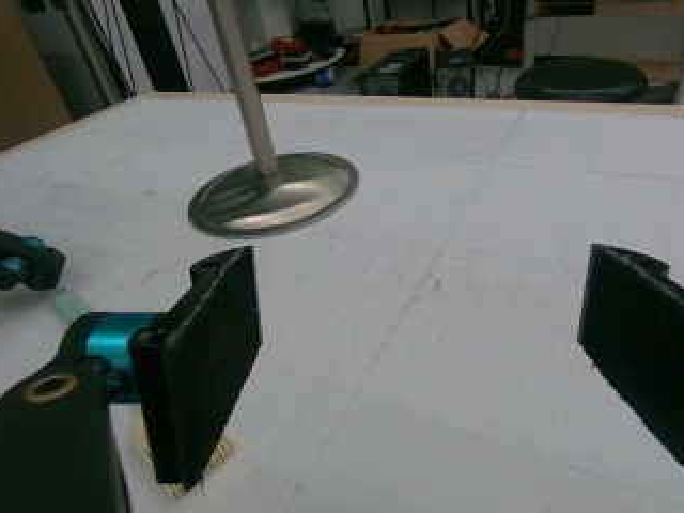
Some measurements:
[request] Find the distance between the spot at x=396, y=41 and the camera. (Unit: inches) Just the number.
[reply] 103.7
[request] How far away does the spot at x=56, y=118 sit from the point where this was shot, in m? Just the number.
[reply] 2.029
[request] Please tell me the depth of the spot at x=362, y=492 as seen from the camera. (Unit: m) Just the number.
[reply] 0.181
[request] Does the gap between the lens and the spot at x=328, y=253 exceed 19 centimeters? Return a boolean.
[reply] True
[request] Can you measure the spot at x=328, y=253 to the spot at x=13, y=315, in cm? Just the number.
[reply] 21.1
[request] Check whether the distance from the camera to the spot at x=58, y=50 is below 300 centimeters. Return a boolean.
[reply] True
